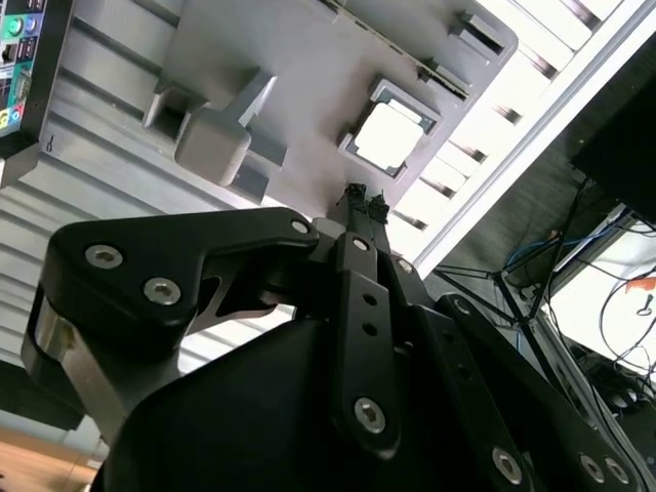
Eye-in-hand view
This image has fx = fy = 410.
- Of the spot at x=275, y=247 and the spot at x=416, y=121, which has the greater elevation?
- Of the spot at x=275, y=247 and the spot at x=416, y=121, the spot at x=275, y=247 is higher.
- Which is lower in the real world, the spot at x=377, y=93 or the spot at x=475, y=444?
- The one that's lower is the spot at x=377, y=93.
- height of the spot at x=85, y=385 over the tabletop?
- Relative to the tabletop, the height of the spot at x=85, y=385 is 287 mm.
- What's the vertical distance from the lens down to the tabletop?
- The lens's height over the tabletop is 333 mm.
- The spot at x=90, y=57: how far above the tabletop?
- Measured up from the tabletop, the spot at x=90, y=57 is at 0 mm.
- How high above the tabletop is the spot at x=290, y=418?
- The spot at x=290, y=418 is 293 mm above the tabletop.
